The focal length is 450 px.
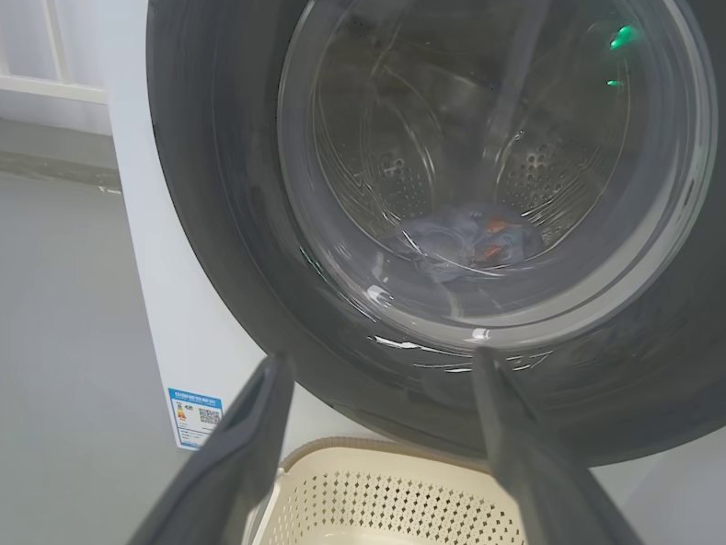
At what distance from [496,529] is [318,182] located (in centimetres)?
42.6

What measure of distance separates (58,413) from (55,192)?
2.379ft

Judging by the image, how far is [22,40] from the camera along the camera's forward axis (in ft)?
3.54

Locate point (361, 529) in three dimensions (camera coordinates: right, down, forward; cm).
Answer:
(-0.2, 31.3, 54.1)

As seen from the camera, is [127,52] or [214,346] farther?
[214,346]

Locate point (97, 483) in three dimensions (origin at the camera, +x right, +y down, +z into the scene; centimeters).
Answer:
(-32.4, 25.8, 55.9)

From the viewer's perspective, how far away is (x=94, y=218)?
107.9cm

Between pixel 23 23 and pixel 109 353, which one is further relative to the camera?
pixel 23 23

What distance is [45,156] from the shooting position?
1.12 meters

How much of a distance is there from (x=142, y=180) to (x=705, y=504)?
2.650ft

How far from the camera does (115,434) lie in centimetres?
62.2

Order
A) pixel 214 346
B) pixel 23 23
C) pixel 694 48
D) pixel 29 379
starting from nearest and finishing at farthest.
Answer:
1. pixel 694 48
2. pixel 214 346
3. pixel 29 379
4. pixel 23 23

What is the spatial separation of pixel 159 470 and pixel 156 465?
1.1 cm

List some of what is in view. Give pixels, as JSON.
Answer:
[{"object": "drum", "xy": [542, 158]}]

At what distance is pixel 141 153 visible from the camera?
1.289ft

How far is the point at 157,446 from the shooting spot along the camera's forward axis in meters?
0.61

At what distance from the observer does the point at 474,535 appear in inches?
20.33

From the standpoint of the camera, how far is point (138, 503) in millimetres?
542
